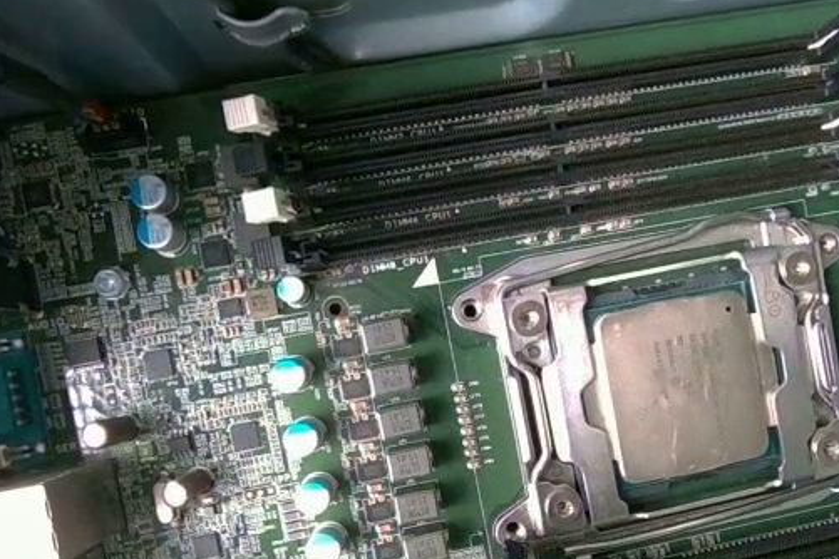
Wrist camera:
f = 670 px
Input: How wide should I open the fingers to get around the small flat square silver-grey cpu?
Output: approximately 41 millimetres
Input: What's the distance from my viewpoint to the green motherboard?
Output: approximately 161 millimetres
